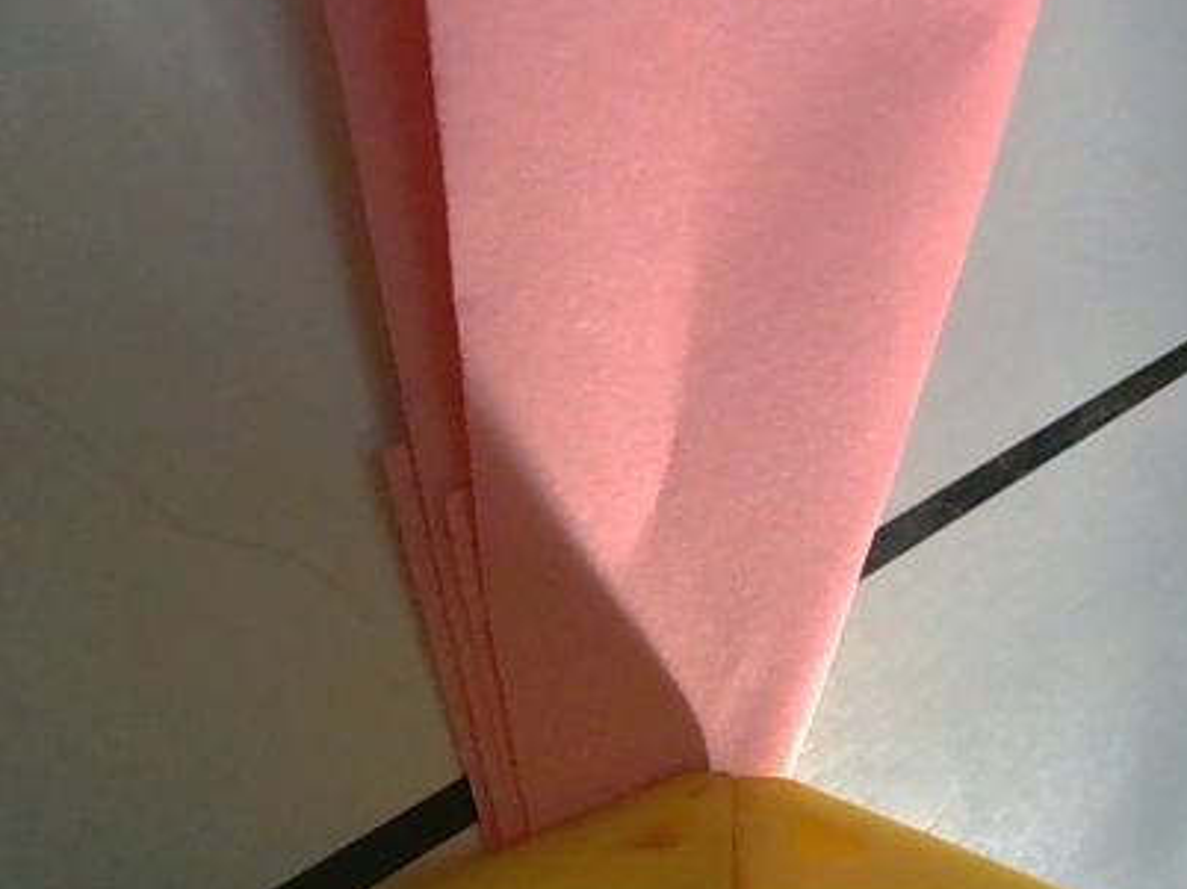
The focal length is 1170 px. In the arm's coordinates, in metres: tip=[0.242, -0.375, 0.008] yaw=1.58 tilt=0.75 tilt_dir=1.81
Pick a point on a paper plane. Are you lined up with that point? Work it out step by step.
Paper plane: pixel (707, 225)
Spot straight below the gripper: (706, 825)
Gap right in the image ~ -0.002 m
Gap up in the image ~ 0.049 m
Image right, in the arm's axes = (cos(yaw), sin(yaw)) = (cos(1.58), sin(1.58)) = (-0.009, 1.000)
Image up, in the arm's axes = (-sin(yaw), cos(yaw)) = (-1.000, -0.009)
Move = gap right * image right + gap up * image up = -0.002 * (-0.009, 1.000) + 0.049 * (-1.000, -0.009) = (-0.049, -0.002) m
New position = tip + move = (0.242, -0.375) + (-0.049, -0.002) = (0.193, -0.377) m
Length of the move = sqrt((-0.049)**2 + (-0.002)**2) = 0.049 m
Lined up (within 0.02 m)? 0.049 >= 0.02, so no
